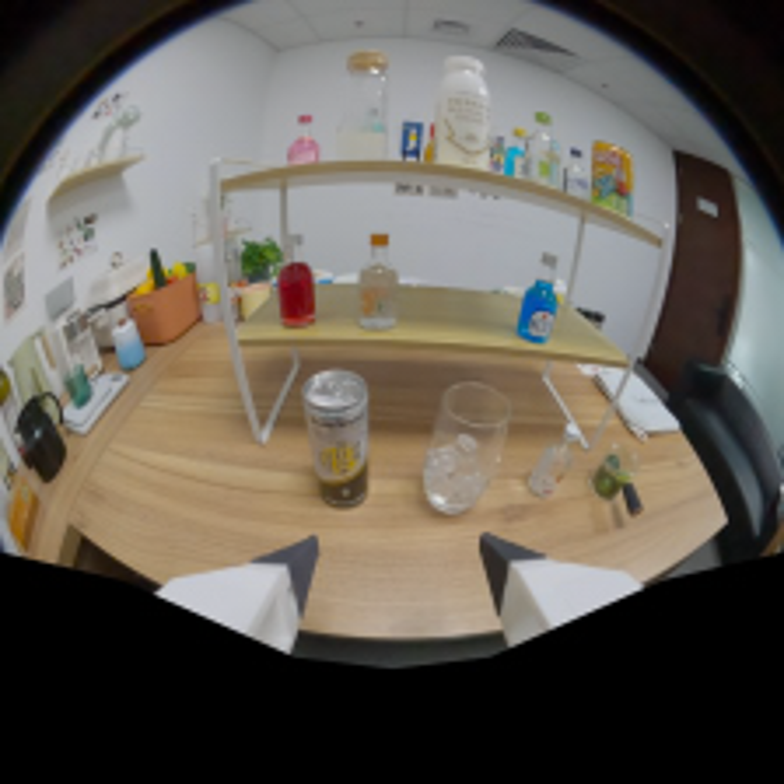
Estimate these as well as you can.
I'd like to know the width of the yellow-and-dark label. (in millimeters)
48 millimetres
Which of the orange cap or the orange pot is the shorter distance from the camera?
the orange cap
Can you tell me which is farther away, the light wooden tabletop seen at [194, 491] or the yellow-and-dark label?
the light wooden tabletop
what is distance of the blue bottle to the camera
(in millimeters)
286 millimetres
